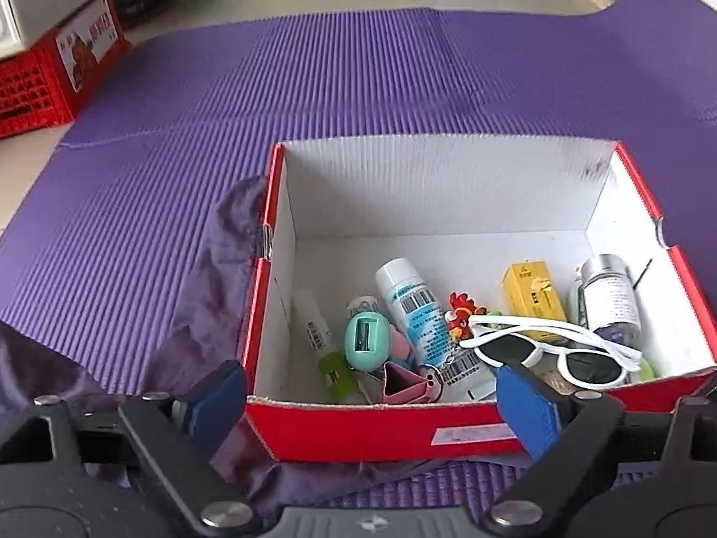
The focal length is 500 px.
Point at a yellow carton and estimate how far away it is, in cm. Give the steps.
Position in the image: (536, 296)
Opposite edges: (505, 297), (555, 289)
Span in pixels = sqrt((555 - 505)^2 + (297 - 289)^2) = 51 px
Real span ≈ 4.0 cm
Distance from the camera = focal length * real span / span in pixels = 500 * 4.0 / 51 = 39.2 cm
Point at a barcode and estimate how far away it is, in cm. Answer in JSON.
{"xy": [416, 300], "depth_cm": 35.9}
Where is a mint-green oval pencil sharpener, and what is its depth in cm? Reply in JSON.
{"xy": [366, 336], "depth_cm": 31.8}
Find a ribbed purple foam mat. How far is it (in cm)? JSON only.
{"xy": [378, 75], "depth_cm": 71.4}
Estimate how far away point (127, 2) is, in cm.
100.2
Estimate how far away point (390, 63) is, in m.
0.74
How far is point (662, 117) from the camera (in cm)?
63.2
